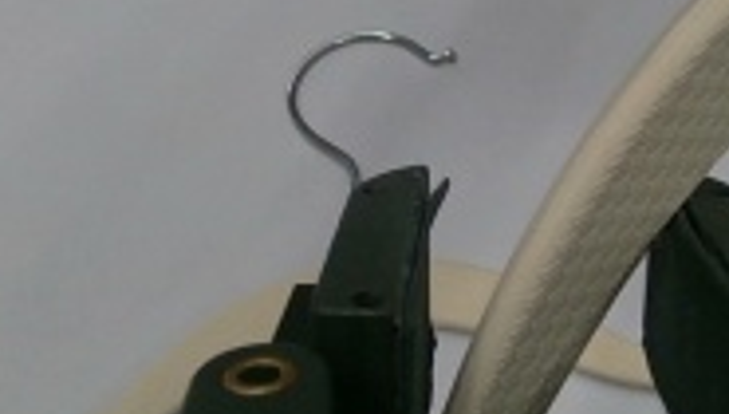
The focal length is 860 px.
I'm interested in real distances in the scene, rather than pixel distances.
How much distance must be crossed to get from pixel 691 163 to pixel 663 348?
0.022m

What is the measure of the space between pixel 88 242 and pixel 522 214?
0.119m

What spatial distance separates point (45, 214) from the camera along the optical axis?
0.249 meters

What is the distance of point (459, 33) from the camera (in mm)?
271

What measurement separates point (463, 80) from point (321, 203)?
60mm

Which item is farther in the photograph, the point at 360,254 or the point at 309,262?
the point at 309,262

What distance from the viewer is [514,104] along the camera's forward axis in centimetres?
25.4

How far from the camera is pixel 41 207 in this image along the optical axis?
0.251 m

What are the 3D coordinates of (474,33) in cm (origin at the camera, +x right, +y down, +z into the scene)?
(3.6, -5.6, 27.1)

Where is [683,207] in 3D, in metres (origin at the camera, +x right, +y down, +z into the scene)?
(0.035, 0.000, 0.090)

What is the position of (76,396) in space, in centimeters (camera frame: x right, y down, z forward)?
(-7.0, 4.6, 21.9)

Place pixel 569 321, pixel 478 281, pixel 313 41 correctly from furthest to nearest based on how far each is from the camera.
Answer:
pixel 313 41 → pixel 478 281 → pixel 569 321

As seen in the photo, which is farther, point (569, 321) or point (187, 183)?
point (187, 183)

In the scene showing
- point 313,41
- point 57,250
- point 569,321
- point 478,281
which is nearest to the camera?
point 569,321

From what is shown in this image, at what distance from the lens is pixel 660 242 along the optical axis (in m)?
0.093

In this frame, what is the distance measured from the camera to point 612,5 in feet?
0.890

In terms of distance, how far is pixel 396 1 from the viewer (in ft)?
0.921

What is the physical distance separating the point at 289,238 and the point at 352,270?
15.2 cm

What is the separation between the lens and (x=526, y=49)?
0.265m

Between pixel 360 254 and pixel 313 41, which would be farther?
pixel 313 41

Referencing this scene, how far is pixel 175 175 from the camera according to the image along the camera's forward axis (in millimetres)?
252
